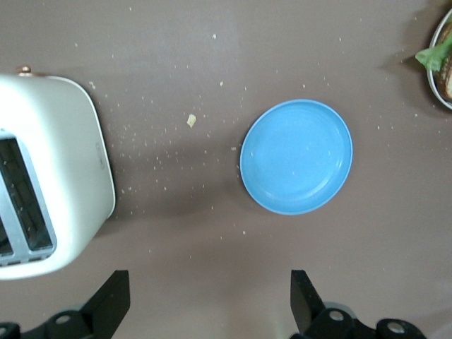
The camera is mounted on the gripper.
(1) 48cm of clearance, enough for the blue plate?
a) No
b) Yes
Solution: b
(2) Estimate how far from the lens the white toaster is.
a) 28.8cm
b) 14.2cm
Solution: a
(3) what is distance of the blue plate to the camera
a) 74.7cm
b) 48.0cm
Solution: b
